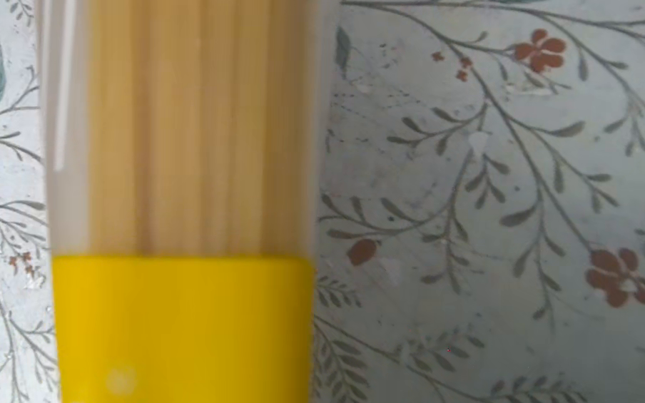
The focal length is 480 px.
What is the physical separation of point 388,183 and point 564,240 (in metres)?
0.058

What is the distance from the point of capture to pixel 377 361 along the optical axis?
0.182 meters

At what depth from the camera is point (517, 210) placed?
0.191 metres

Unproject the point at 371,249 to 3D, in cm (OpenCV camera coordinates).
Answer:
(1.5, 1.5, 18.6)

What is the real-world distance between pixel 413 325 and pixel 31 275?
145 mm

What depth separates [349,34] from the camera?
0.194 metres

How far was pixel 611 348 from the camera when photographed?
18.8 cm

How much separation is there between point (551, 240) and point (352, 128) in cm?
7.4

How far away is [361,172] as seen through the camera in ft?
0.619

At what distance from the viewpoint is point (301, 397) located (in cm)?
6.1

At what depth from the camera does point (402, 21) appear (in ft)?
0.643

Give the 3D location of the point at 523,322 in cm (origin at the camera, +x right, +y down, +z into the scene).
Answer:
(6.2, 3.6, 18.7)

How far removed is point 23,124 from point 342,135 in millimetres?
132

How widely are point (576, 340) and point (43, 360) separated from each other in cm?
18.7

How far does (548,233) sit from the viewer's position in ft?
0.626

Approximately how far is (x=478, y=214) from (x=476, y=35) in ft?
0.206

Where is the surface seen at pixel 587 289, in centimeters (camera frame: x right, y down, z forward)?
(8.2, 2.6, 19.0)

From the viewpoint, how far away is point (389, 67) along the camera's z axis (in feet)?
0.635
